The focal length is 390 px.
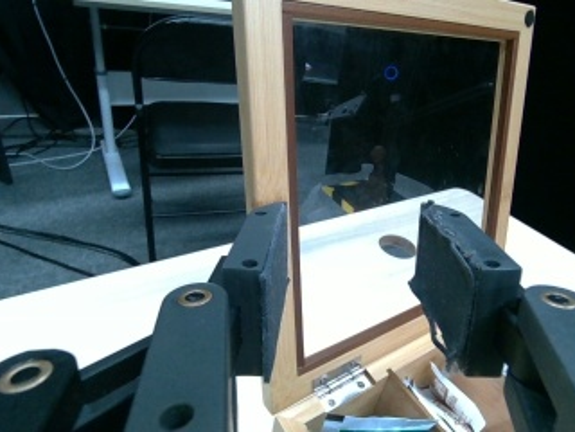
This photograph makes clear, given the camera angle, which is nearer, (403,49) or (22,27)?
(403,49)

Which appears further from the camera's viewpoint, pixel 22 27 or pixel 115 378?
pixel 22 27

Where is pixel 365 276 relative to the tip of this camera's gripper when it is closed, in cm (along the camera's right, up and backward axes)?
(3.0, -3.0, -13.1)

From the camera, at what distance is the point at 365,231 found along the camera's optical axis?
0.233 m

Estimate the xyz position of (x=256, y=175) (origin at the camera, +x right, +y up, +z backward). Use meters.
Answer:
(-0.014, 0.018, -0.180)

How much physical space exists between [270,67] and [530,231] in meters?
0.553

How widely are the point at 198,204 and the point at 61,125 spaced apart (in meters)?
0.868

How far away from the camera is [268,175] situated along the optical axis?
18.2 centimetres

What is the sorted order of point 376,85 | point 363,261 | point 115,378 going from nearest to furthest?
point 115,378, point 376,85, point 363,261

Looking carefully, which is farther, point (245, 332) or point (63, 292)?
point (63, 292)

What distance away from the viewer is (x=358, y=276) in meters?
0.239

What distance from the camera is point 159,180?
1.775 metres

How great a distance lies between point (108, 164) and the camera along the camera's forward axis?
1.717 meters

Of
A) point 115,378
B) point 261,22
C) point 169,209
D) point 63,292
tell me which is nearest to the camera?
point 115,378

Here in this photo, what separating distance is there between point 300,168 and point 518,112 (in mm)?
189

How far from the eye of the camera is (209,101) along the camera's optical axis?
4.796ft

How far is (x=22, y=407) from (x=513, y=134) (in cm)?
31.5

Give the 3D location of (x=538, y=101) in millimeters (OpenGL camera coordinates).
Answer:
(672, 307, -986)

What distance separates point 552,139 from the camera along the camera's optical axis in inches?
37.66

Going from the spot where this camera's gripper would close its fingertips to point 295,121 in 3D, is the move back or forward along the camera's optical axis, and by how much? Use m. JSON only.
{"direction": "forward", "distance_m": 0.071}

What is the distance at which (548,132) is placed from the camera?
3.159 feet

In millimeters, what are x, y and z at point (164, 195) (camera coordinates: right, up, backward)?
(-513, 87, -1691)

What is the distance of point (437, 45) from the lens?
0.220 metres

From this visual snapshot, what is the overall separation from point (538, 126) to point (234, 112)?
0.964m

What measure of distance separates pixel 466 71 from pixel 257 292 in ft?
0.748

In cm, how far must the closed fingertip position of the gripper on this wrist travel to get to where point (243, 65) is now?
9.8

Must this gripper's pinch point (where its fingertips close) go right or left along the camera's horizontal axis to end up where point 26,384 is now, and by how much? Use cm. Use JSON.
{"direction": "left", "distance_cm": 5.5}
